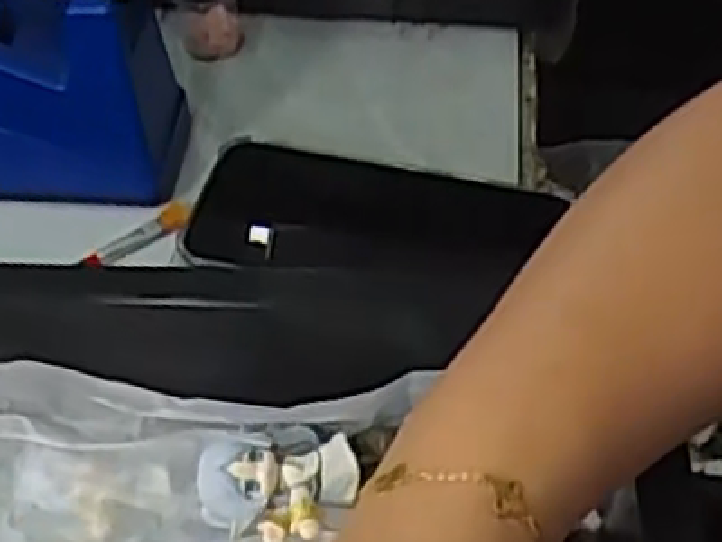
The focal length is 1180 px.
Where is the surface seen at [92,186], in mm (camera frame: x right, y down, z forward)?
(-116, -36, 510)

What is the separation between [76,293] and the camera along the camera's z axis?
1.239ft

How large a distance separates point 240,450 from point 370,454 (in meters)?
0.045

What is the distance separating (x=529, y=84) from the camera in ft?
1.939

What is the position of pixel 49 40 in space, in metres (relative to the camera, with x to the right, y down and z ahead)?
(-0.124, -0.092, 0.471)

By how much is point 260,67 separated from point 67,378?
10.07 inches

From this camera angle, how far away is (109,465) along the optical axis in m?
0.396

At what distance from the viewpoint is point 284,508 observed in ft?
1.235

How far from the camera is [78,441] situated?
40.7 centimetres

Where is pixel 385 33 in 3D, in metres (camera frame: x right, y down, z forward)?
(0.013, -0.123, 0.610)

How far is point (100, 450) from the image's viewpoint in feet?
1.303

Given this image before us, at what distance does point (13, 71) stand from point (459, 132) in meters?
0.210

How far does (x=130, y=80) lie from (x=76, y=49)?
2.5cm

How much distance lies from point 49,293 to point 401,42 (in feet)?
0.956

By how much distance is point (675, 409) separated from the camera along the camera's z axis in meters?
0.289

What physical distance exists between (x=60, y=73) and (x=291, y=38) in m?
0.164

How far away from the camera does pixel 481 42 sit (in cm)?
60.6

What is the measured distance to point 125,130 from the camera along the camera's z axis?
1.618ft
